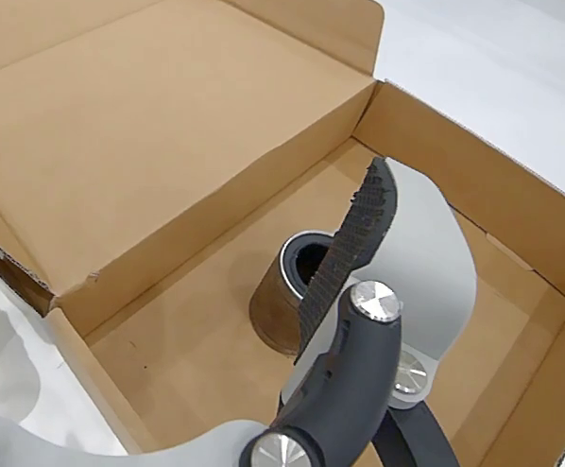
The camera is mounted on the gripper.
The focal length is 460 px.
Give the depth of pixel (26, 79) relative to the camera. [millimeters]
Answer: It's roughly 313 millimeters from the lens.
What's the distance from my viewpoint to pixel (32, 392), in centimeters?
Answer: Depth: 25.8 centimeters.
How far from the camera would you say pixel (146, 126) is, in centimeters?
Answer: Depth: 31.3 centimeters.
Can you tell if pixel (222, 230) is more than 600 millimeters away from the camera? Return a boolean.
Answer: false
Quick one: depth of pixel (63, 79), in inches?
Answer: Pixel (63, 79) sits about 12.7 inches away.
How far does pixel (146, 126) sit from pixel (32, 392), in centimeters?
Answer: Just about 18.8 centimeters.
